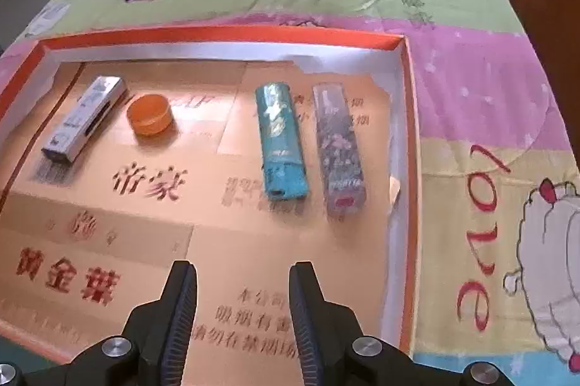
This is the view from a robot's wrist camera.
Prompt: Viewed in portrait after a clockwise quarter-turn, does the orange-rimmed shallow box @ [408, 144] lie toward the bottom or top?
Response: bottom

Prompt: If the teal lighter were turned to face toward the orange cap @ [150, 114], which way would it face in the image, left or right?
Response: left

